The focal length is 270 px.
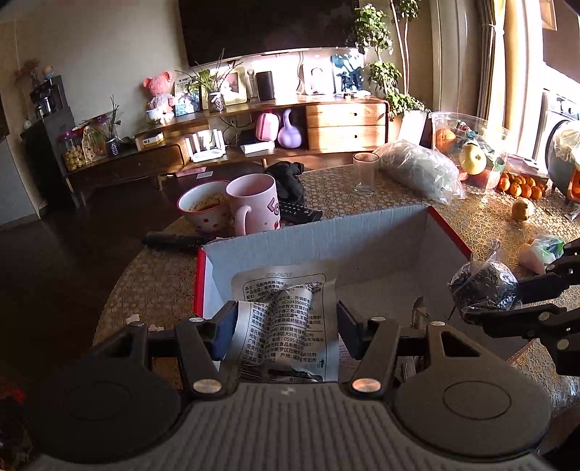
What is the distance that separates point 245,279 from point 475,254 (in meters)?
0.398

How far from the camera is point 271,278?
176 millimetres

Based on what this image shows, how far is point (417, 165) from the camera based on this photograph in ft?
1.671

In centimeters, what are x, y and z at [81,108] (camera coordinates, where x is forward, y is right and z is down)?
(163.8, -179.2, -116.2)

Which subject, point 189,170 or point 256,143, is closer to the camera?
point 256,143

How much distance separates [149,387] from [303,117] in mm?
1754

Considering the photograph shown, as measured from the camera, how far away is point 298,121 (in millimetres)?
1631

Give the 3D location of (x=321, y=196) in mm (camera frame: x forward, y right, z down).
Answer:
(565, 71, -94)

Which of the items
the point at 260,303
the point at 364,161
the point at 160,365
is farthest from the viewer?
the point at 364,161

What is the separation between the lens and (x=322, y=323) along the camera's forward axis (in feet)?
0.472

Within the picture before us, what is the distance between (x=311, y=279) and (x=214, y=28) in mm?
1945

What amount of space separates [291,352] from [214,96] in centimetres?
175.8

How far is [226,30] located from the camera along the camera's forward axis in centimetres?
137.2

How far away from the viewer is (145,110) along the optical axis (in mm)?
1734

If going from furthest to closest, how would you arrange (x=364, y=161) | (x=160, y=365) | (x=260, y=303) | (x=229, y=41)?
(x=229, y=41) > (x=364, y=161) > (x=160, y=365) > (x=260, y=303)

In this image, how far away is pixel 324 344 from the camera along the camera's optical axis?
13.5 centimetres

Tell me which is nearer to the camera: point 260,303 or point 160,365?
point 260,303

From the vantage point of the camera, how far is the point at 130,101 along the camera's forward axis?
1.675m

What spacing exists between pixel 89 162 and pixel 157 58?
0.993 m

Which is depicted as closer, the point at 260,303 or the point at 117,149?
the point at 260,303

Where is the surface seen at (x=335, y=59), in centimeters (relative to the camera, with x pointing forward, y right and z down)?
(158.5, 34.1, -128.7)

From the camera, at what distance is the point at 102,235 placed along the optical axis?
61.16 inches

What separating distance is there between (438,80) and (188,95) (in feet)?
5.760
